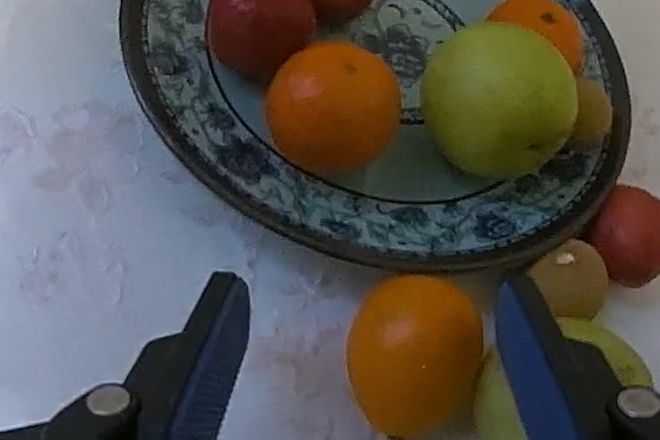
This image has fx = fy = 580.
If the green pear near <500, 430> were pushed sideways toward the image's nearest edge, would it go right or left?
right
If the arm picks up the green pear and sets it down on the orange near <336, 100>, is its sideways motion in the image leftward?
yes
